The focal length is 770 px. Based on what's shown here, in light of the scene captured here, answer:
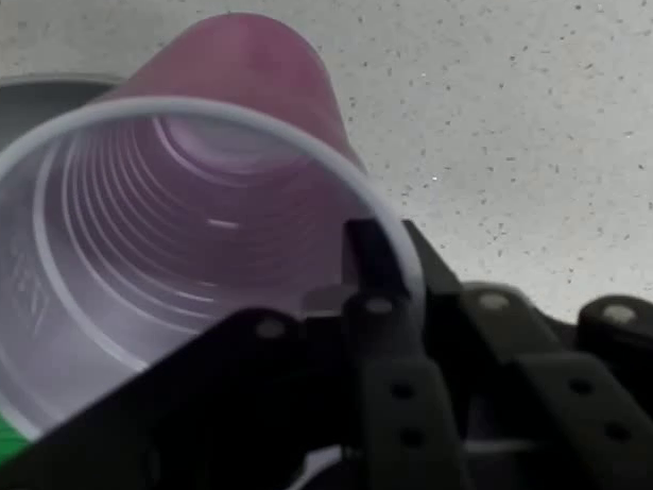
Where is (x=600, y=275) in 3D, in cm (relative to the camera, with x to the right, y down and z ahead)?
(13.1, 1.4, 39.4)

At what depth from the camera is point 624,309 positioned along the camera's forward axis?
12.9cm

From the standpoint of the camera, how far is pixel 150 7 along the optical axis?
0.984 feet

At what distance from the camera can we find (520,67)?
327 millimetres

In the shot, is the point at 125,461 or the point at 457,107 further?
the point at 457,107

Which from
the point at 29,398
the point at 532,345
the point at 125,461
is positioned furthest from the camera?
the point at 29,398

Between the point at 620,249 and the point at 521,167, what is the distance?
70mm

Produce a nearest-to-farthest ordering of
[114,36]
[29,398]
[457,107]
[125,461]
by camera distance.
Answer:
[125,461]
[29,398]
[114,36]
[457,107]

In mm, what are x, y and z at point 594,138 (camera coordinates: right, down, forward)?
(115, -47, 349)

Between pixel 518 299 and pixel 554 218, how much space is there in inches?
9.93

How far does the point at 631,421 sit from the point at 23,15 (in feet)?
0.92

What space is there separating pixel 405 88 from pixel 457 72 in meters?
0.02

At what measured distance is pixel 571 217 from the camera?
37.3cm

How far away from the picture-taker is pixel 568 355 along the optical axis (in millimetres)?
108

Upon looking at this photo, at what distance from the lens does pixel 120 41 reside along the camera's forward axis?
0.31 metres

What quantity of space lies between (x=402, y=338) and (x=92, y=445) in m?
0.05

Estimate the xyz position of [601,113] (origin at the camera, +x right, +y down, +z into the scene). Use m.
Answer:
(0.117, -0.057, 0.342)

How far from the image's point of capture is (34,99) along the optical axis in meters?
0.31

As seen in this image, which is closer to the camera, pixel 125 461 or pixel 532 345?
pixel 125 461

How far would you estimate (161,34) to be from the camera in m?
0.31

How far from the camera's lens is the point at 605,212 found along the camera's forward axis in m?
0.37

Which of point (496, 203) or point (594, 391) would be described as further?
point (496, 203)

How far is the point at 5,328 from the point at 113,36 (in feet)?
0.57
